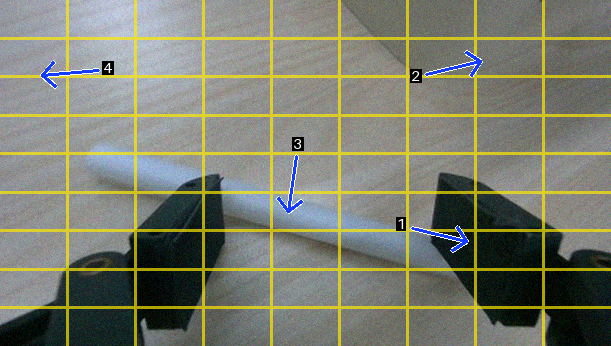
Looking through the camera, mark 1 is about 7.9 cm away.
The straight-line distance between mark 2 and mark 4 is 19.4 cm.
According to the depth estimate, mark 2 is 14.8 cm from the camera.
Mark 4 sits 12.8 cm from the camera.
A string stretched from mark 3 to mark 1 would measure 5.3 cm.
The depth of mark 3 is 10.5 cm.
